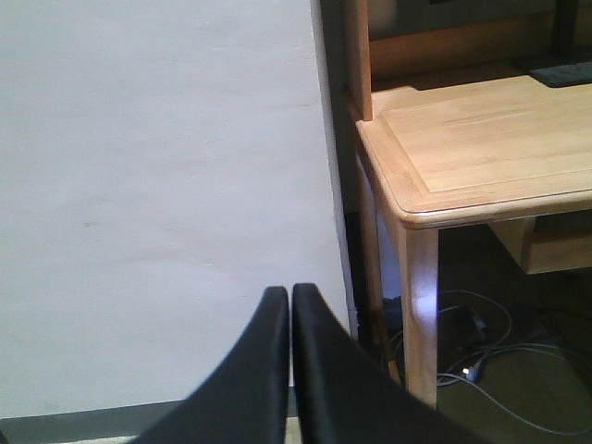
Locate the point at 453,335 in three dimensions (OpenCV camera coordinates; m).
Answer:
(0.461, 0.366, 1.273)

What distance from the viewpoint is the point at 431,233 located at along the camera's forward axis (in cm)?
52.7

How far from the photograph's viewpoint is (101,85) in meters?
0.719

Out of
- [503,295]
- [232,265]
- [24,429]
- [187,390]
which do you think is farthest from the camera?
[503,295]

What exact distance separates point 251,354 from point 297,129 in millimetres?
688

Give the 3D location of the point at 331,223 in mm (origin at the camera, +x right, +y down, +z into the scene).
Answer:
(85, 39, 851)

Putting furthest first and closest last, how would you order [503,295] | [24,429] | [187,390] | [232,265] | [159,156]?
1. [503,295]
2. [24,429]
3. [187,390]
4. [232,265]
5. [159,156]

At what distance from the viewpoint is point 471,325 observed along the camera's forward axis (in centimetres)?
127.1

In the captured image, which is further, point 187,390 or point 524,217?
point 187,390

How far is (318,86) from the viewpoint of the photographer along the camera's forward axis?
72.2cm

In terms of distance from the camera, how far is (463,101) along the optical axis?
76.0 cm

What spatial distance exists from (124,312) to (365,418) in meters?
0.972

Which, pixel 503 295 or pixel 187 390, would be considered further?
pixel 503 295

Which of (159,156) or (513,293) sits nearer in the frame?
(159,156)

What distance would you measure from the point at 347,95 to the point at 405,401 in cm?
84.3

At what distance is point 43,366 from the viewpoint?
3.390 ft

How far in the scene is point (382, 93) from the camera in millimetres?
859

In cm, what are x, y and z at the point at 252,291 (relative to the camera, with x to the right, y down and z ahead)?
(-6.8, 18.1, 92.6)

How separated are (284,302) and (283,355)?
0.069ft

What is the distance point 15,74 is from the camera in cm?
71.0

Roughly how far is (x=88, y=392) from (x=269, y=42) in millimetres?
892

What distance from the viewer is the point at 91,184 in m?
0.806

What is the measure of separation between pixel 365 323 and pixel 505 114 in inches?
28.94
